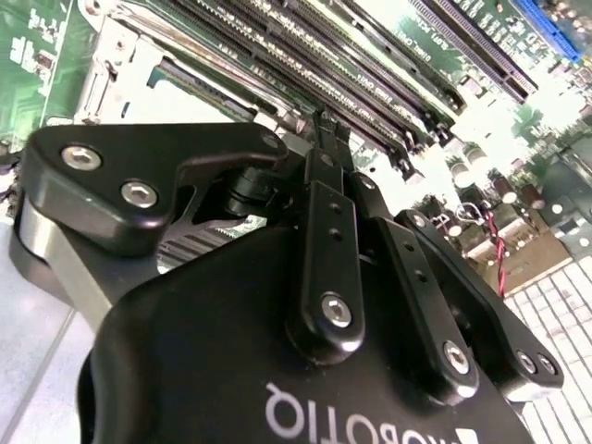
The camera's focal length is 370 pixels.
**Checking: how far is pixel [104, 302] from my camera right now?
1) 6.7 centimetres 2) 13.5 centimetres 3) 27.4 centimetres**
1

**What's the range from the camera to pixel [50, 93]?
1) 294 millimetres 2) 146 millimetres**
2

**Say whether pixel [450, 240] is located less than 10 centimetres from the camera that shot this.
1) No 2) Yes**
1

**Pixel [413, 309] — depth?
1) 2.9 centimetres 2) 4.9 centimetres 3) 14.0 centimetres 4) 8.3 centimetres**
4

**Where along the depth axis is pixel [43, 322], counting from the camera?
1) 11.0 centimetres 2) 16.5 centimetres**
2

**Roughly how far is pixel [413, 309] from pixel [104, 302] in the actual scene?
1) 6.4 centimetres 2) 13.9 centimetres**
1

